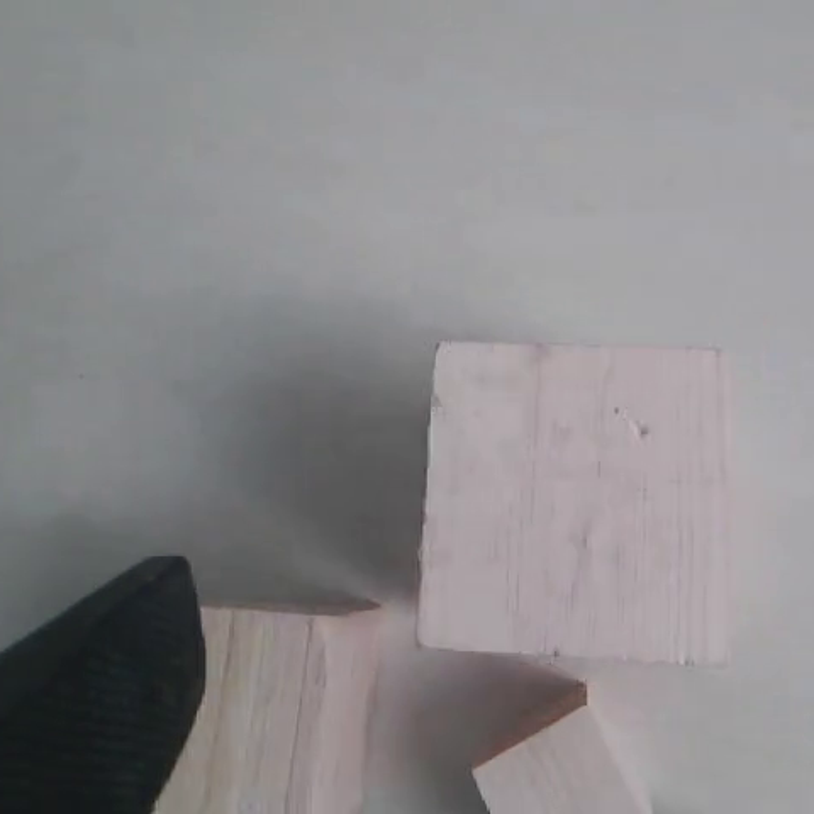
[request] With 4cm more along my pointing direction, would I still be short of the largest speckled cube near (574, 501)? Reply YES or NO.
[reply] YES
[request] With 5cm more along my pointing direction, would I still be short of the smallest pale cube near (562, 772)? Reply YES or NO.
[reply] YES
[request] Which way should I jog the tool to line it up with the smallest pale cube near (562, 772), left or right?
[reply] right
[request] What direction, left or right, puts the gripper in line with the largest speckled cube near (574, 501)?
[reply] right
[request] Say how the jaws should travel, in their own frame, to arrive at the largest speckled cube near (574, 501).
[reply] 1.4cm to the right / 2.8cm down / 8.2cm forward
